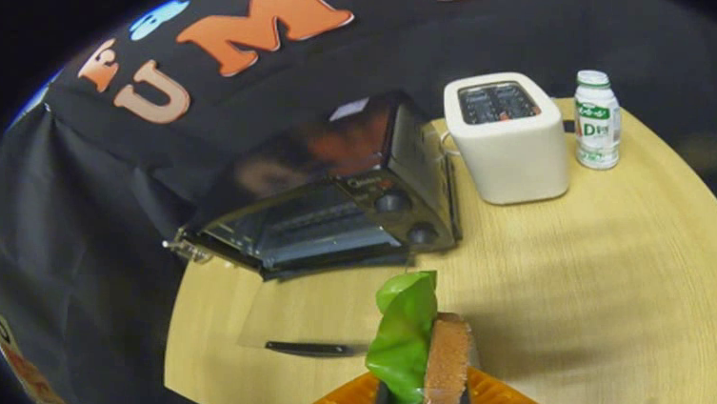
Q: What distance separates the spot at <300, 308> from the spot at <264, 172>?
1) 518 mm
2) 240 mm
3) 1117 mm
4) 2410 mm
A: 2)
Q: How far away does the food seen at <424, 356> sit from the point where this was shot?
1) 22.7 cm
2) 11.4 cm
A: 2)
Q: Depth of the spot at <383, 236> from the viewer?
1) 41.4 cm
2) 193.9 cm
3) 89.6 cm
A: 1)
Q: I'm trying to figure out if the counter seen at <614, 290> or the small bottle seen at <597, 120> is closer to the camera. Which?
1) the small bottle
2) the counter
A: 2)
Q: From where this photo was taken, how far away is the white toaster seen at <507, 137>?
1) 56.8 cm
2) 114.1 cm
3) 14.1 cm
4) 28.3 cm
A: 4)
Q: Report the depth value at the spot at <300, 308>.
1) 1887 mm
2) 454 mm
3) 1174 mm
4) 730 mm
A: 2)
